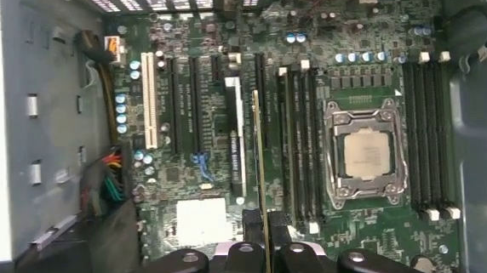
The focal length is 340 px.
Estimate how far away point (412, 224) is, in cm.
32.5
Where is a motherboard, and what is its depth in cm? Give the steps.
Location: (346, 74)
Endpoints: (134, 163), (449, 127)
Span in pixels = √((449 - 134)² + (163 - 127)²) = 317 px
Actual span ≈ 30.3 cm
Depth = focal length · actual span / span in pixels = 340 · 30.3 / 317 = 32.5 cm
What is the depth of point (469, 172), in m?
0.312
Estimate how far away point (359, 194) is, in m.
0.318
